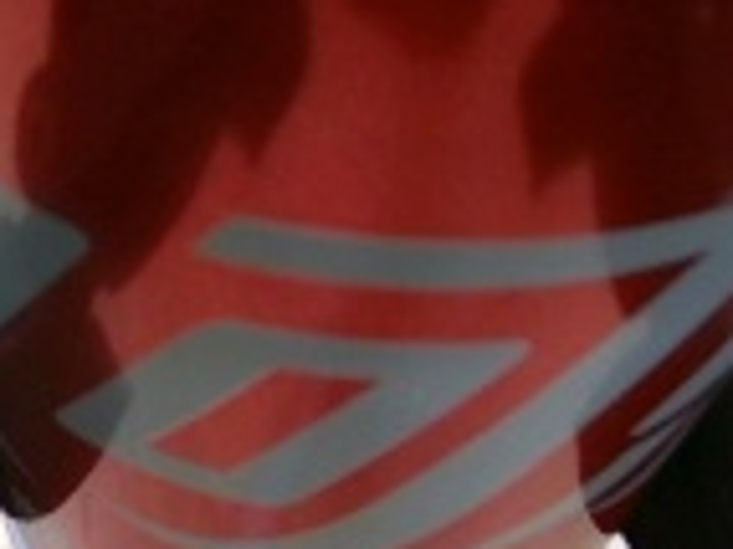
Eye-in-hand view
depth of the surface at (x=448, y=464)
Tell me briefly. Depth: 6 cm.
I'd like to know the distance between the surface at (x=263, y=510) and the surface at (x=94, y=428). Tell me briefly. Around 1 cm.
Estimate how far from the lens the surface at (x=217, y=438) is. Answer in a sentence. The depth is 6 cm.
How much distance separates the camera from the surface at (x=130, y=500)? Tell me briefly. Around 7 cm.
Distance between the surface at (x=284, y=536) and the surface at (x=217, y=438) please
Tell me briefly. About 1 cm apart.
Under 2.3 cm from the camera, the surface at (x=345, y=38)? No.
Please compute the straight-line distance between the surface at (x=345, y=38) and the surface at (x=448, y=464). Tell me briefly. Just about 3 cm.
I need to know if the surface at (x=284, y=536) is closer than 10 cm to the camera. Yes.
